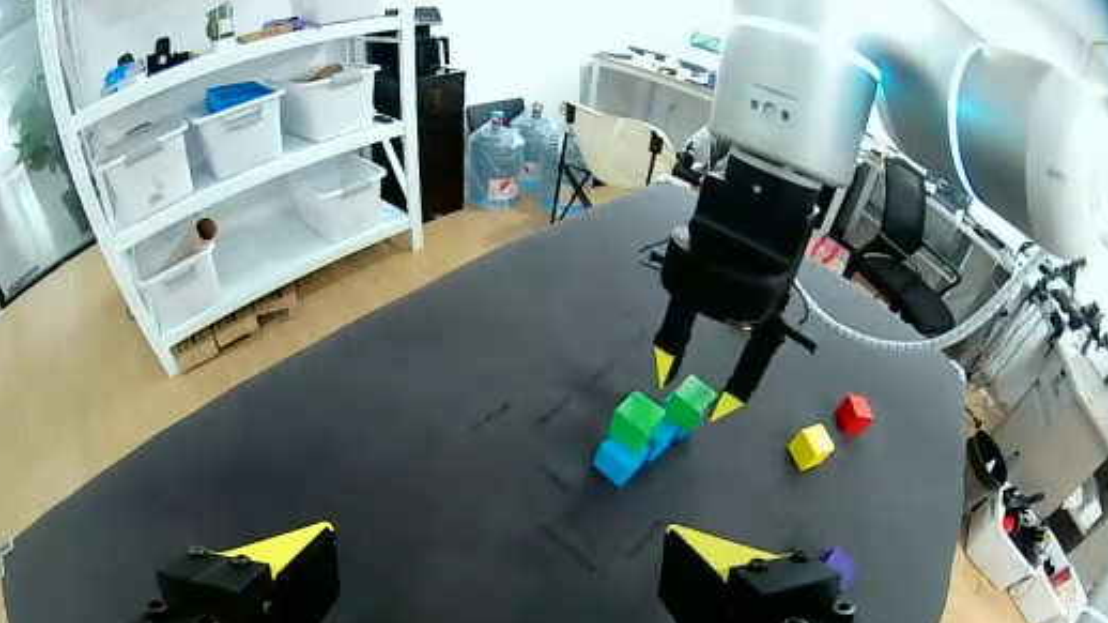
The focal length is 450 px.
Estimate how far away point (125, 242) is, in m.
0.94
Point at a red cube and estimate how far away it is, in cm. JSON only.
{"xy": [854, 416], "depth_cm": 36.3}
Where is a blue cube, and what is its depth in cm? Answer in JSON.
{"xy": [617, 463], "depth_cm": 33.2}
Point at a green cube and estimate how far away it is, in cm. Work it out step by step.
Position in the image: (636, 420)
Endpoints: (621, 445), (649, 399)
Span in pixels = sqrt((649 - 621)**2 + (445 - 399)**2) = 54 px
Real span ~ 4.0 cm
Distance from the camera = focal length * real span / span in pixels = 450 * 4.0 / 54 = 33.3 cm
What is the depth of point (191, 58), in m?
0.92
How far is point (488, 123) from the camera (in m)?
1.89
